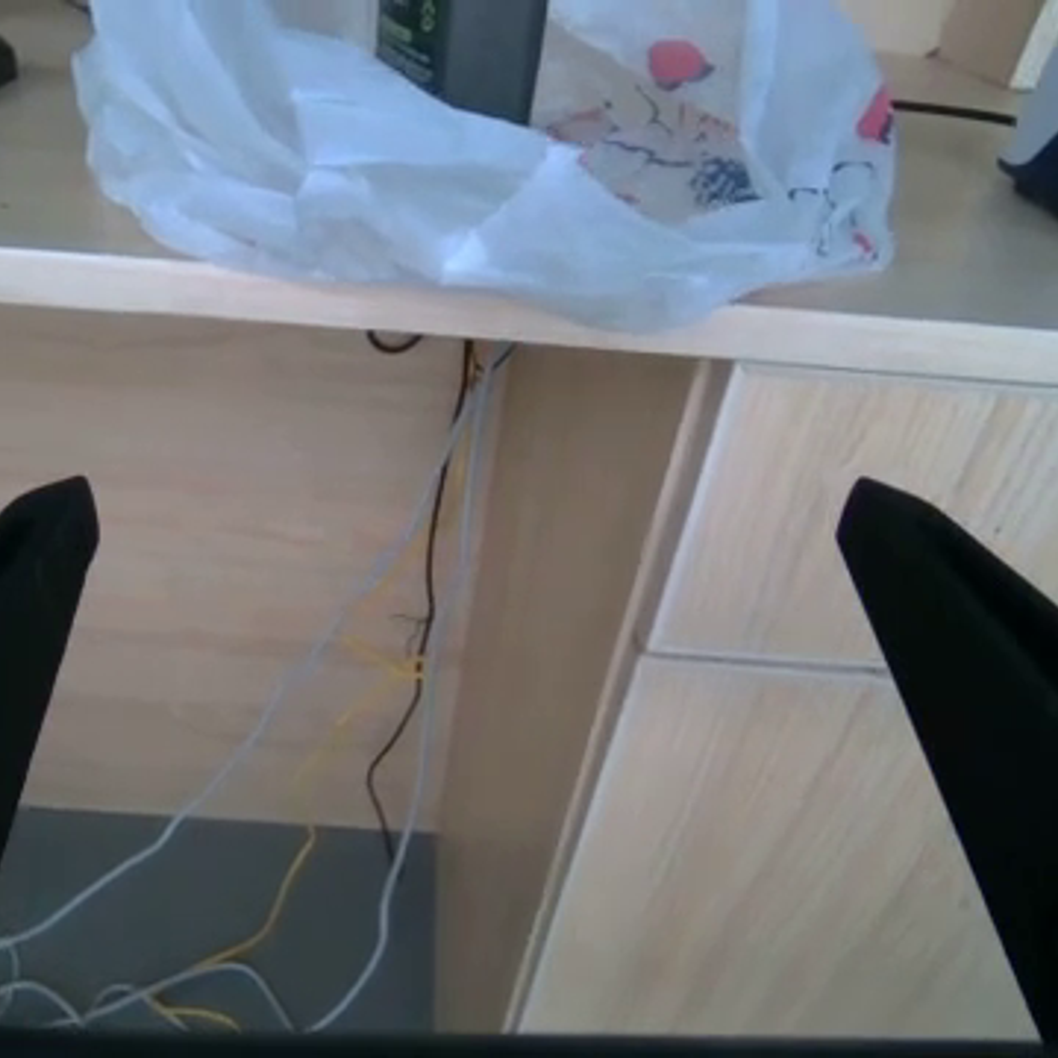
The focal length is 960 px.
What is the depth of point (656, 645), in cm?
40.2
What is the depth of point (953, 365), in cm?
31.0
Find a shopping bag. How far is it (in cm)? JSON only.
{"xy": [436, 177], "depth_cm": 20.5}
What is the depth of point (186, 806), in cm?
122.3
